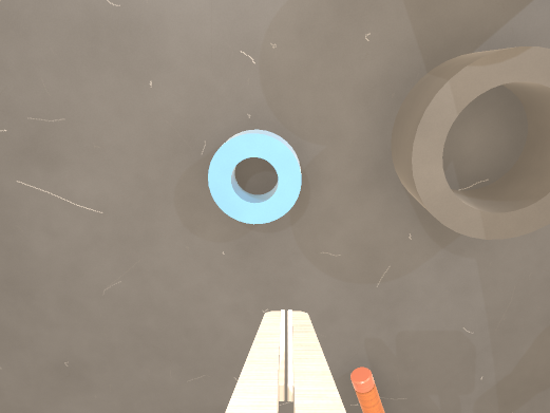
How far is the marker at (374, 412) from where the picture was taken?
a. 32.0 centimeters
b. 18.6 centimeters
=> a
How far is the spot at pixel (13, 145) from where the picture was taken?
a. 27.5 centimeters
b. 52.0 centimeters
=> a
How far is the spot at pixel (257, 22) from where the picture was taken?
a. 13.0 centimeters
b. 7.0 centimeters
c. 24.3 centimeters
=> c
